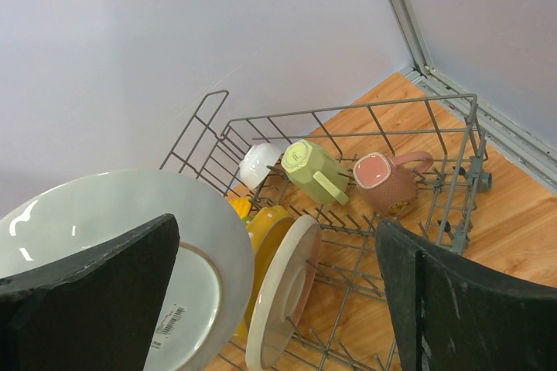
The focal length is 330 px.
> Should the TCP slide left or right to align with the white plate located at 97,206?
left
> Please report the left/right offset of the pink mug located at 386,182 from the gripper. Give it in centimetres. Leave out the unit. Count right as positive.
13.6
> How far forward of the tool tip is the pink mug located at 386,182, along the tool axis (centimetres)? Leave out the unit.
20.3
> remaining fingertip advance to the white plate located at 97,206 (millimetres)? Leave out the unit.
45
